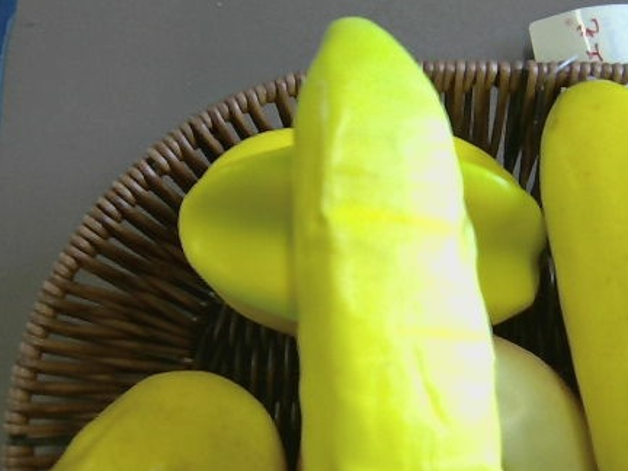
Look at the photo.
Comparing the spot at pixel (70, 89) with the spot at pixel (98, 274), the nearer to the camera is the spot at pixel (98, 274).
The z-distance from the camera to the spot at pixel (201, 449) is fifteen centimetres.
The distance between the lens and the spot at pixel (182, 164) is twenty-one centimetres.
